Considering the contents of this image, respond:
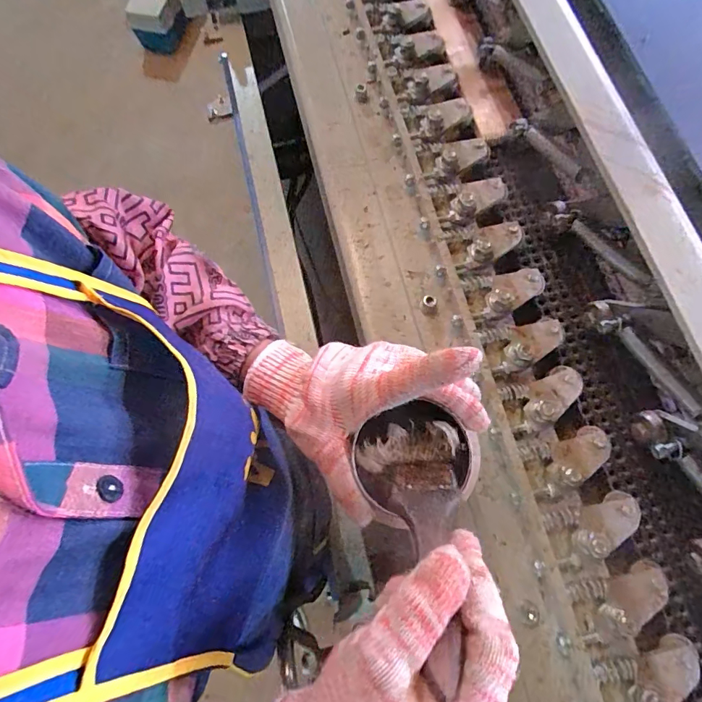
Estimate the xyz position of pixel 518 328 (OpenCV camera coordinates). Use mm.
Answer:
(170, -23, 445)

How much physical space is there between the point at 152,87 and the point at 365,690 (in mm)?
1906

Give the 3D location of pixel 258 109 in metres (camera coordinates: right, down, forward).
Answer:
(-0.170, -0.444, 0.805)

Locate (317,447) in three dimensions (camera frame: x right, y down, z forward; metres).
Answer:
(-0.023, 0.067, 0.301)

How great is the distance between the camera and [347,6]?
0.568 meters

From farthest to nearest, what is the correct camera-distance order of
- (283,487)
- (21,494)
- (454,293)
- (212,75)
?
(212,75)
(454,293)
(283,487)
(21,494)

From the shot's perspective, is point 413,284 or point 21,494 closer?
point 21,494

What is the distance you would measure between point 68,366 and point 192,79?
163.5cm

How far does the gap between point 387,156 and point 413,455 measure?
1.223 ft

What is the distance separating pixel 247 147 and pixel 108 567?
0.749 m

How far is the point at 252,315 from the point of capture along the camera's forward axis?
14.61 inches

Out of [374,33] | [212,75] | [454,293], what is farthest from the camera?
[212,75]

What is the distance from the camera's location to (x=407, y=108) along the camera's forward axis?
1.713ft

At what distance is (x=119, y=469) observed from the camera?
0.693ft

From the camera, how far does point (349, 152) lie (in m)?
0.538

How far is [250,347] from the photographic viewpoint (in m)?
0.348

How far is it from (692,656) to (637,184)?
38.7 cm

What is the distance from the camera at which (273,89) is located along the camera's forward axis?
3.685ft

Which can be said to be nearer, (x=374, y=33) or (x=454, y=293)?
(x=454, y=293)

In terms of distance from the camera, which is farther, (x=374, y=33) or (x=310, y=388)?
(x=374, y=33)

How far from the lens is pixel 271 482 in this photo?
35.6 centimetres

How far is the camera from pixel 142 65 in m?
1.556

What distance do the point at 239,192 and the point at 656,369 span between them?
1.539 meters
